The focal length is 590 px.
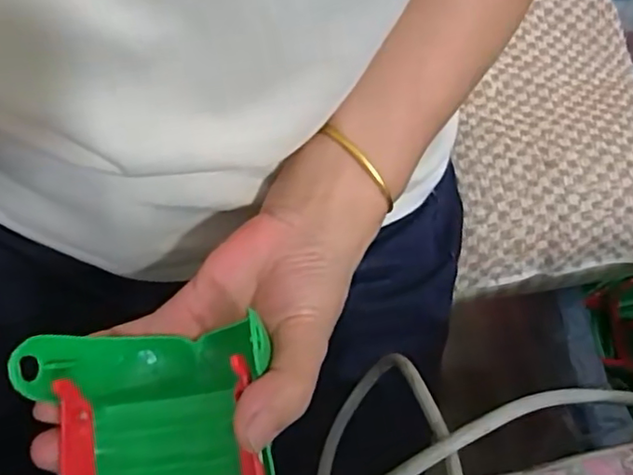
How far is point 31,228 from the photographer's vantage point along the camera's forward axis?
38.3 cm

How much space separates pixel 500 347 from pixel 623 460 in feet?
1.367

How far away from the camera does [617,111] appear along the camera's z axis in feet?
1.596

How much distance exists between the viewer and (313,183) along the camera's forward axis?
0.980ft

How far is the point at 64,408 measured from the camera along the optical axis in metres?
0.239

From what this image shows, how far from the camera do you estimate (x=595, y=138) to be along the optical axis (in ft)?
1.546

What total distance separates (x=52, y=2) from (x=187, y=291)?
0.128 m

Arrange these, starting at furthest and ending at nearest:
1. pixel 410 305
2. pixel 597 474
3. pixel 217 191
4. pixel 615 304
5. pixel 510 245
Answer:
pixel 615 304
pixel 510 245
pixel 410 305
pixel 217 191
pixel 597 474

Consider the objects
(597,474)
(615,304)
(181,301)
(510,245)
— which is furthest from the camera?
(615,304)

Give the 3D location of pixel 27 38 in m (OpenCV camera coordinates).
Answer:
(-0.096, -0.067, 0.218)

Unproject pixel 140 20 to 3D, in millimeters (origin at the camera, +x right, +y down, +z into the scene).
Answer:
(-61, -77, 223)

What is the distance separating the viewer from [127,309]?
42.4 cm

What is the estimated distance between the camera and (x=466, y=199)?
0.474 meters

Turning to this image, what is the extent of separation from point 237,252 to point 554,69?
381 mm

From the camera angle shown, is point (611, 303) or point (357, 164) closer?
point (357, 164)

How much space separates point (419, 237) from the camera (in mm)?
431

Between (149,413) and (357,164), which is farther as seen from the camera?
(357,164)

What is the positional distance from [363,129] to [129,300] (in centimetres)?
21.8

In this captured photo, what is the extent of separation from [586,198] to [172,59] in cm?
34.7

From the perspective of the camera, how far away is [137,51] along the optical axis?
0.764ft

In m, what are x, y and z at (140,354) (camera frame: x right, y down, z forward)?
(-0.075, 0.051, 0.269)

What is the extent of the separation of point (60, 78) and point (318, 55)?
0.315 feet

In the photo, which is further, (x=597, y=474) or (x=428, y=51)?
(x=428, y=51)
